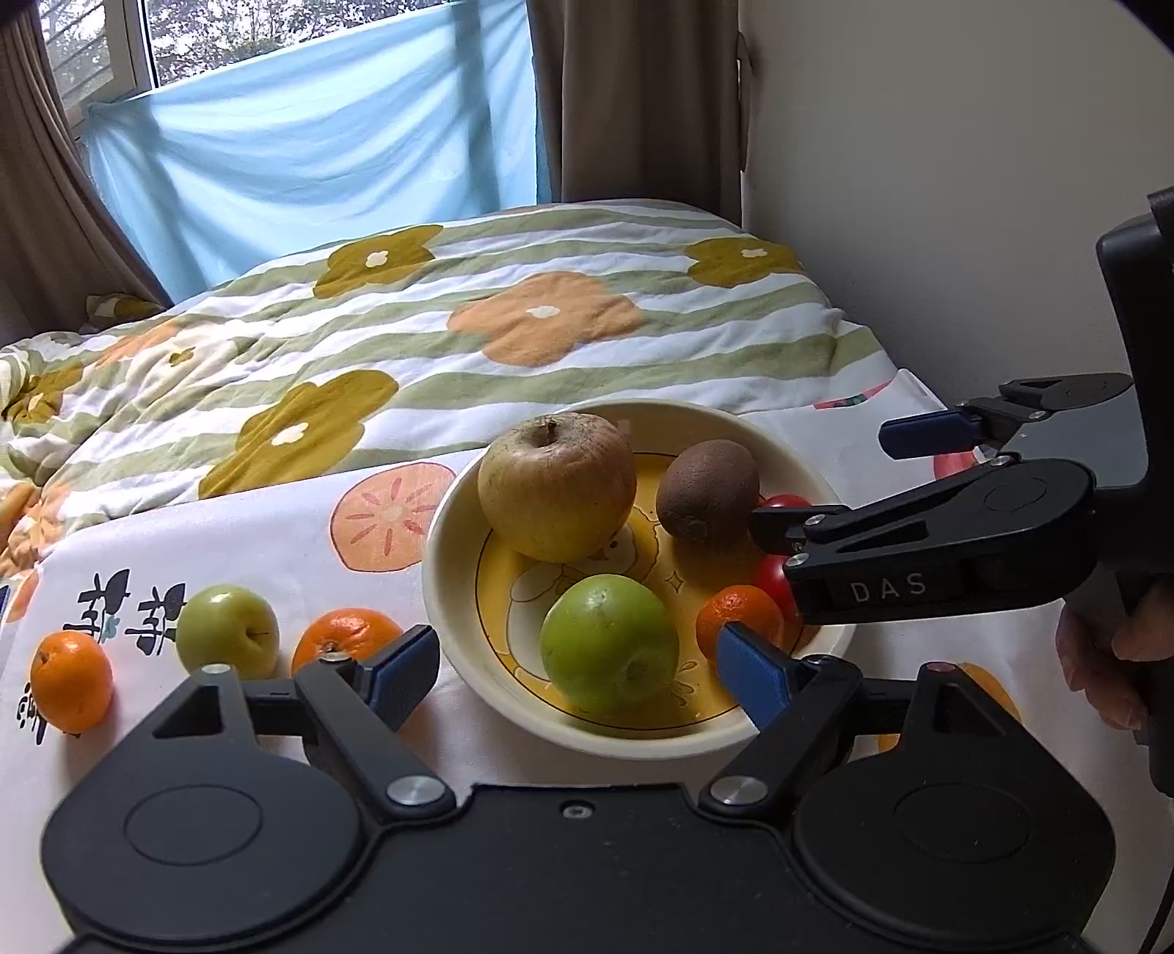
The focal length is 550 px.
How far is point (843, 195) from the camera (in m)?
0.852
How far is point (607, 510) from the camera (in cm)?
23.6
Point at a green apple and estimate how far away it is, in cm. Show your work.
Pixel: (609, 643)
Edges: (544, 665), (670, 618)
Apparent span = √((670 − 544)² + (665 − 618)²) = 134 px
Physical span ≈ 4.9 cm
Depth = focal length × physical span ÷ apparent span = 550 × 4.9 ÷ 134 = 20.1 cm
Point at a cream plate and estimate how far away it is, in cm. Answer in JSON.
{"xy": [486, 597], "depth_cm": 25.4}
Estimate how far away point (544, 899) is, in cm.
4.5
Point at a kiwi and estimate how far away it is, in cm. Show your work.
Pixel: (706, 494)
Edges: (657, 491), (758, 491)
Apparent span = 758 − 657 = 101 px
Physical span ≈ 4.9 cm
Depth = focal length × physical span ÷ apparent span = 550 × 4.9 ÷ 101 = 26.7 cm
